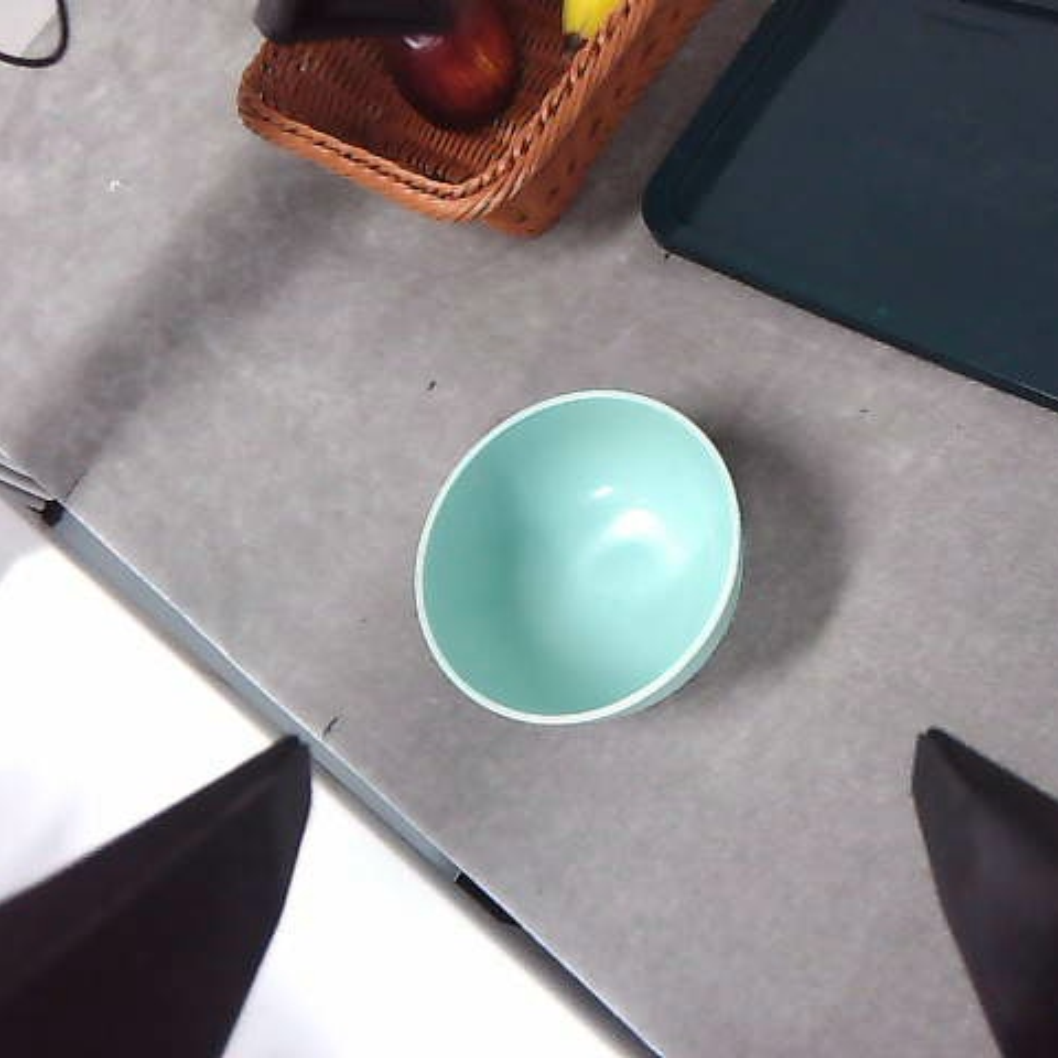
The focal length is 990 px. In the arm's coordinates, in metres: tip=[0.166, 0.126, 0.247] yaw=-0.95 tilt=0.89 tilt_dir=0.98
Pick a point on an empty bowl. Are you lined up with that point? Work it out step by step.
Empty bowl: pixel (580, 556)
Where the gripper would land if it went straight down: (895, 913)
Offset right in the image: about -0.105 m
Offset up in the image: about 0.134 m
Image right, in the arm's axes = (cos(yaw), sin(yaw)) = (cos(-0.95), sin(-0.95)) = (0.582, -0.813)
Image up, in the arm's axes = (-sin(yaw), cos(yaw)) = (0.813, 0.582)
Move = offset right * image right + offset up * image up = -0.105 * (0.582, -0.813) + 0.134 * (0.813, 0.582) = (0.048, 0.163) m
Target = tip + move = (0.166, 0.126) + (0.048, 0.163) = (0.214, 0.289) m
Distance to move = sqrt(0.048^2 + 0.163^2) = 0.170 m
Lined up (within 0.02 m)? 0.170 >= 0.02, so no
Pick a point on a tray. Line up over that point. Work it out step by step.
Tray: pixel (990, 199)
Where the gripper would land if it went straight down: (895, 913)
Offset right in the image: about 0.067 m
Offset up in the image: about 0.253 m
Image right, in the arm's axes = (cos(yaw), sin(yaw)) = (cos(-0.95), sin(-0.95)) = (0.582, -0.813)
Image up, in the arm's axes = (-sin(yaw), cos(yaw)) = (0.813, 0.582)
Move = offset right * image right + offset up * image up = 0.067 * (0.582, -0.813) + 0.253 * (0.813, 0.582) = (0.245, 0.093) m
Target = tip + move = (0.166, 0.126) + (0.245, 0.093) = (0.411, 0.219) m
Distance to move = sqrt(0.245^2 + 0.093^2) = 0.262 m
Already lined up (within 0.02 m)? 0.262 >= 0.02, so no
